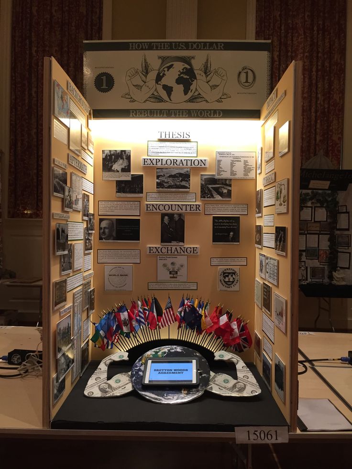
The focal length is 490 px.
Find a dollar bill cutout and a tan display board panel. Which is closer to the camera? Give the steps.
Dollar bill cutout: pixel (231, 383), depth ≈ 204.5 cm
Tan display board panel: pixel (289, 220), depth ≈ 180.8 cm
Comparison: 180.8 < 204.5
Closer to the camera: tan display board panel
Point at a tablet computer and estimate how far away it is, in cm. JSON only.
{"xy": [171, 372], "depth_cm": 205.0}
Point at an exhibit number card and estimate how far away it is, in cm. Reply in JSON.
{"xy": [261, 434], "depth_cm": 177.1}
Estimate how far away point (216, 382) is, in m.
2.05
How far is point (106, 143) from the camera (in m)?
2.33
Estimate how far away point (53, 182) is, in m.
1.78
